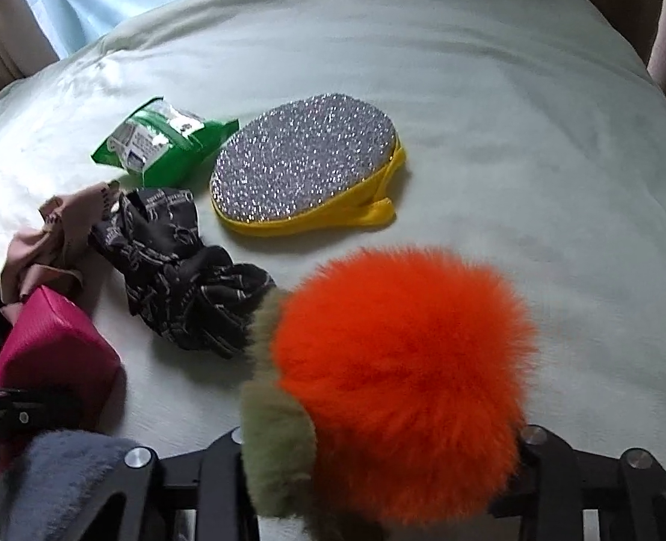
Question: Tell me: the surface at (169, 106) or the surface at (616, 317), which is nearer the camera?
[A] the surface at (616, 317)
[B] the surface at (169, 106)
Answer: A

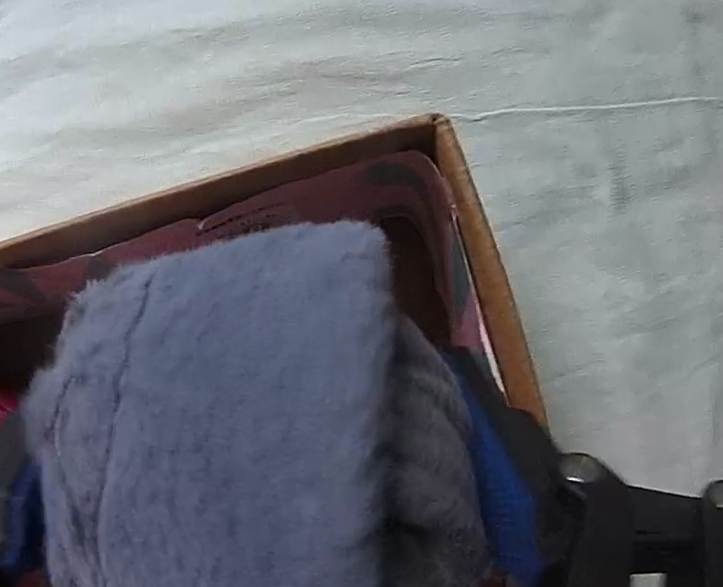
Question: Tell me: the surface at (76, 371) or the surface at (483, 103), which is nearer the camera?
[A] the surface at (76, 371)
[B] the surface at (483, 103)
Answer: A

